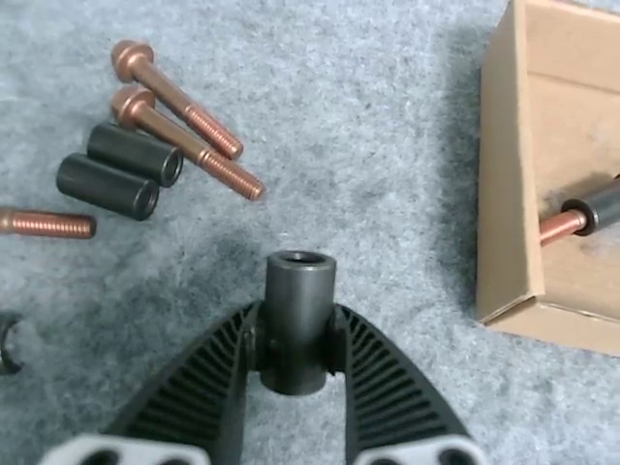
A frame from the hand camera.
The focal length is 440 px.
Pixel [164, 419] is how far from the camera? Tell me briefly.
Answer:
The camera is separated from pixel [164, 419] by 81 millimeters.
Distance, the black cylindrical sleeve at [300, 281] to pixel [548, 225]? Tell me briefly.
Answer:
The real-world distance between the black cylindrical sleeve at [300, 281] and pixel [548, 225] is approximately 120 millimeters.
Would the black cylindrical sleeve at [300, 281] be farther from the viewpoint than pixel [548, 225]? True or false?
Answer:
False
Estimate depth: pixel [287, 368]. Tell me briefly.
Answer:
In this image, the depth of pixel [287, 368] is roughly 120 millimeters.
